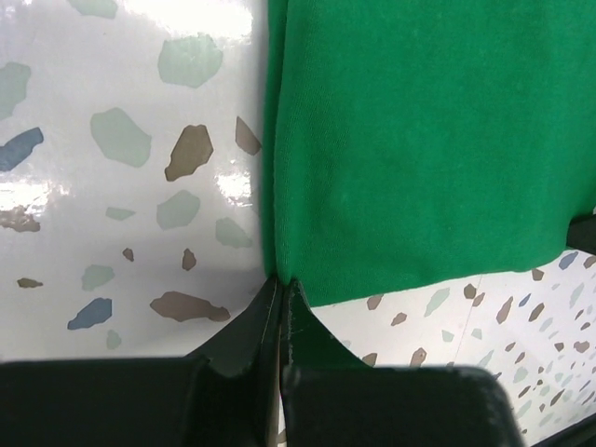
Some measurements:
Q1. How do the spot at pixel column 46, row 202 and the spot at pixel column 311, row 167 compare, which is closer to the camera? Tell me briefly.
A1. The closer one is the spot at pixel column 46, row 202.

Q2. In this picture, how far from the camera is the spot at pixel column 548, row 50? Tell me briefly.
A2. Its depth is about 0.157 metres.

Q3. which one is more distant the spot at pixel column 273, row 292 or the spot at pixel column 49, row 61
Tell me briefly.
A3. The spot at pixel column 273, row 292 is the farther one.

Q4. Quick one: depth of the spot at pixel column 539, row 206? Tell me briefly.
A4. That's 0.193 metres.

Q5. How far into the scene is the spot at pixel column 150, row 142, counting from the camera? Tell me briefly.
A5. About 0.111 metres.

